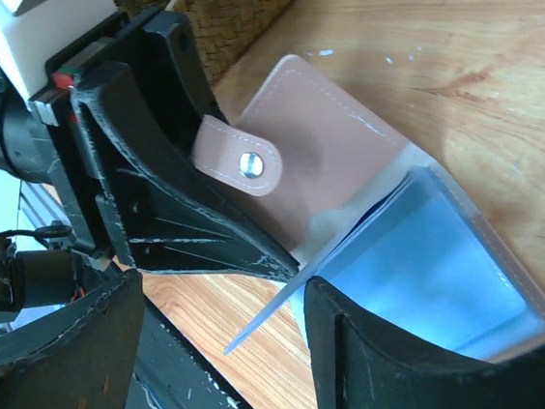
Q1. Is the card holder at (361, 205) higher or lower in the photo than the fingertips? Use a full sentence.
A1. In the photo, the card holder at (361, 205) appears higher than the fingertips.

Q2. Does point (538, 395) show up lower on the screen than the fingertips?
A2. Yes.

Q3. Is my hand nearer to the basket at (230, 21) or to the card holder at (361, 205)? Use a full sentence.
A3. Of the basket at (230, 21) and the card holder at (361, 205), the one with less distance to the fingertips is the card holder.

